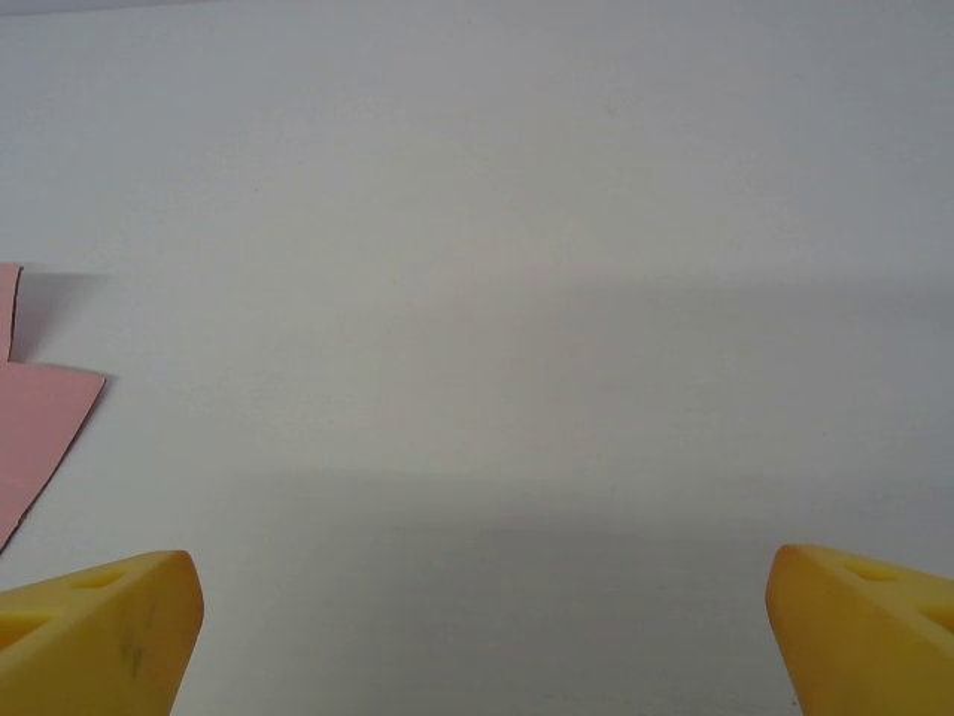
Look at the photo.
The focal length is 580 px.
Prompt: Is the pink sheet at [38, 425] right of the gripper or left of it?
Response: Left.

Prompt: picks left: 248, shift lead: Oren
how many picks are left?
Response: 248 picks

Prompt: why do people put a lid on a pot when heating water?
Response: It traps heat and steam, so the water boils sooner.

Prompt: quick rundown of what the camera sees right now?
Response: Mostly a bare, whitish surface with soft shadow bands across it. A flat pink piece with angular cut edges pokes in at the left edge. Two yellow gripper fingers show in the bottom corners, with nothing between them.

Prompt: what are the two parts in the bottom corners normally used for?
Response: They're gripper fingers, used to grasp and hold objects.

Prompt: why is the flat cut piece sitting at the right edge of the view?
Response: It isn't, it's at the left edge.

